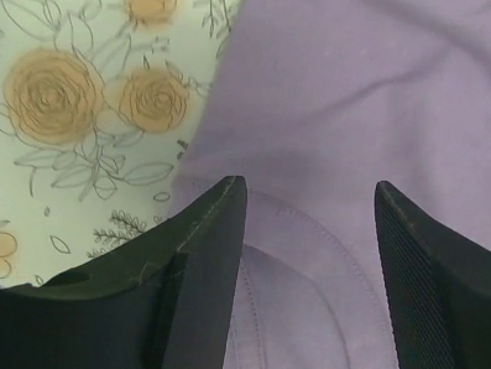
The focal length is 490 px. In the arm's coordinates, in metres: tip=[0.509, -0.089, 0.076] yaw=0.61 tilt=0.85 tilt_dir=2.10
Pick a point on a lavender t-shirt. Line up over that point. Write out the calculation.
Lavender t-shirt: pixel (475, 27)
Going straight down, the gripper lands at: (295, 170)
Gap right in the image ≈ 0.074 m
Gap up in the image ≈ 0.061 m
Image right, in the arm's axes = (cos(yaw), sin(yaw)) = (cos(0.61), sin(0.61)) = (0.820, 0.573)
Image up, in the arm's axes = (-sin(yaw), cos(yaw)) = (-0.573, 0.820)
Move = gap right × image right + gap up × image up = 0.074 × (0.820, 0.573) + 0.061 × (-0.573, 0.820) = (0.026, 0.092) m
Target = tip + move = (0.509, -0.089) + (0.026, 0.092) = (0.535, 0.003) m
Distance to move = √(0.026² + 0.092²) = 0.096 m
Lined up already (within 0.02 m)? 0.096 ≥ 0.02, so no
